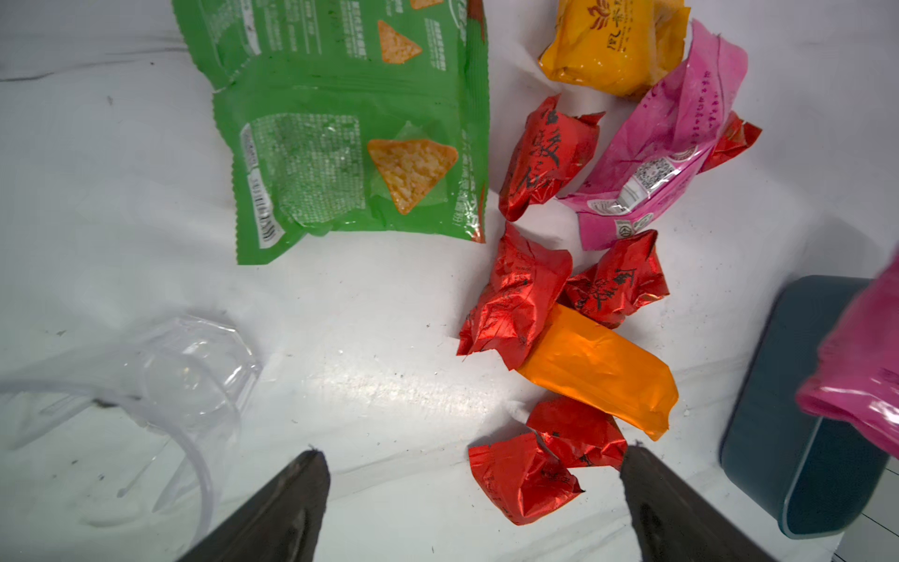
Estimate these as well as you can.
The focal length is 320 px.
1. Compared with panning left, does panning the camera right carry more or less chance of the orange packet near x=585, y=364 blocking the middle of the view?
More
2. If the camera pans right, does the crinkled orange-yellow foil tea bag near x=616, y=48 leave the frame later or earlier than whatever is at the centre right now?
Later
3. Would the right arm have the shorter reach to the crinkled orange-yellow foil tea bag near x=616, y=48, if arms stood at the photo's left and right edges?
Yes
